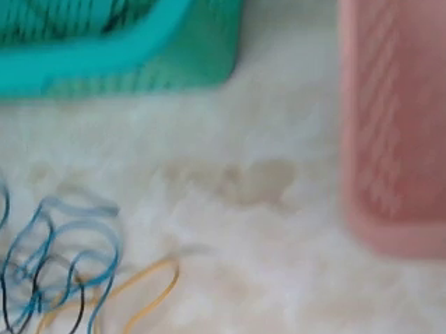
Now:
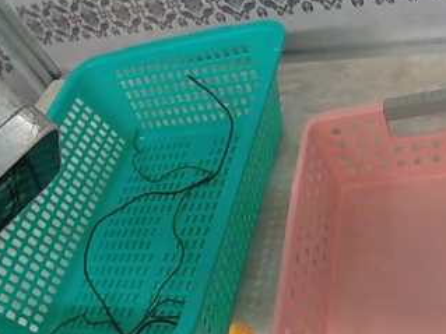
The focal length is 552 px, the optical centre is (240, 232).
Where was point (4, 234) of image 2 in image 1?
out of view
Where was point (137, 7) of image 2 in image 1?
out of view
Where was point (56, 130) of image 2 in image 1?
moved
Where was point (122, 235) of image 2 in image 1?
out of view
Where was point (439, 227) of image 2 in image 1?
out of view
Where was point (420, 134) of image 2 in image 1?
out of view
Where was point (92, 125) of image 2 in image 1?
out of view
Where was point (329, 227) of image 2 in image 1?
out of view
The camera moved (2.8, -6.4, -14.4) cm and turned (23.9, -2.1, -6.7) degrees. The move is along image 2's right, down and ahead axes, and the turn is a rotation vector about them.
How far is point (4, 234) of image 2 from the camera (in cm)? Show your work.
Same point in image 1: out of view, so can't triangulate
Depth ≈ 51.9 cm
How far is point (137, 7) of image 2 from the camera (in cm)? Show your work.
Same point in image 1: out of view, so can't triangulate
Depth ≈ 72.9 cm
